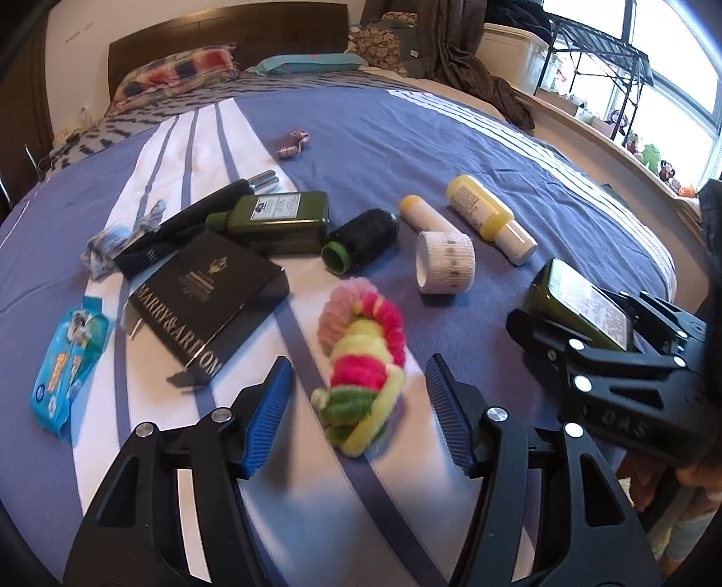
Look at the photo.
Work out which of the pink scrap at 293,145 and the yellow bottle at 490,217 is closer to the camera. yellow bottle
depth of the black box at 208,298
Use millimeters. Number only. 122
how far away is the white tube at 427,215 from the long black case at 194,221
Use millimeters. Number only. 163
So how far away from us is the black spool at 361,239 in this picture in millimeters? Number only. 155
What's the straight distance from the black box at 208,298 over to the white tape roll at 445,262 in millimeters? Number only. 118
Can you estimate how far the yellow bottle at 490,217 is from the blue striped bedspread at 406,136 in millimeters? Number only. 262
Depth reading at the long black case at 194,221 in millimeters? Number only. 164
